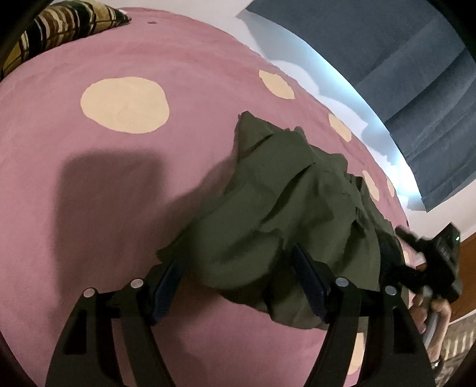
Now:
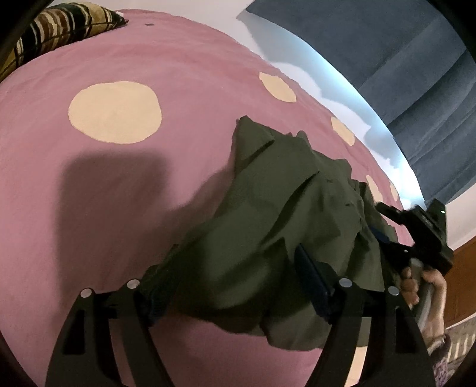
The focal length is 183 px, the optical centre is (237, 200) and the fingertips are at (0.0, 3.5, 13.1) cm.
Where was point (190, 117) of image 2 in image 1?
[195, 112]
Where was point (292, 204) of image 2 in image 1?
[290, 189]
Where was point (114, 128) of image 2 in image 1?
[126, 120]
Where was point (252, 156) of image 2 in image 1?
[253, 147]
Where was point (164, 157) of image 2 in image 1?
[170, 148]
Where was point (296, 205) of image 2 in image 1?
[293, 190]
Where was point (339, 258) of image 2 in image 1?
[336, 241]
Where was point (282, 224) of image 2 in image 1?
[282, 206]
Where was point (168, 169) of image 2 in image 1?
[174, 160]
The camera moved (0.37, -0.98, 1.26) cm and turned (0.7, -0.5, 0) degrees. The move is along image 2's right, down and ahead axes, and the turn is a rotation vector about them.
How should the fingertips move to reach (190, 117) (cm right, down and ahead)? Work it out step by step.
Match in image 1: (195, 112)
Lens distortion: too large to triangulate
Estimated depth ≈ 16.8 cm
Right of the camera ≈ -4.8 cm
Down from the camera ≈ -8.4 cm
Offset = (right, down, depth) - fingertips = (-4.8, -8.4, 16.8) - (0.0, 3.5, 13.1) = (-4.8, -11.9, 3.7) cm
Is that point where the fingertips would close? no
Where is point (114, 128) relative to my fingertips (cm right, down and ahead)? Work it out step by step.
Match in image 1: (126, 120)
Lens distortion: too large to triangulate
Estimated depth ≈ 11.9 cm
Right of the camera ≈ -10.3 cm
Down from the camera ≈ -6.0 cm
Offset = (right, down, depth) - fingertips = (-10.3, -6.0, 11.9) - (0.0, 3.5, 13.1) = (-10.3, -9.5, -1.2) cm
Is that point where the fingertips would close? no
